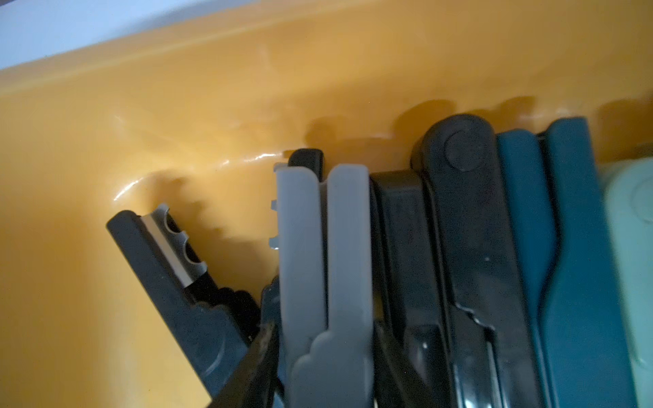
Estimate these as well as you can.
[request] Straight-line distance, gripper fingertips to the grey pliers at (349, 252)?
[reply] 3.6 cm.
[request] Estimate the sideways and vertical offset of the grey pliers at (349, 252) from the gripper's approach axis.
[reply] 0.8 cm right, 3.5 cm up.
